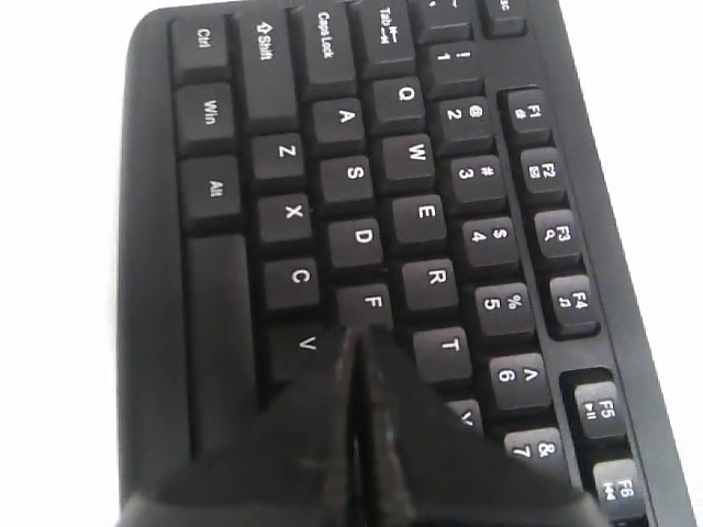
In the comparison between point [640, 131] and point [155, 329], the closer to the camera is point [155, 329].
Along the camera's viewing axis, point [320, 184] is 6.2 inches out.
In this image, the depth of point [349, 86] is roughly 6.5 inches.
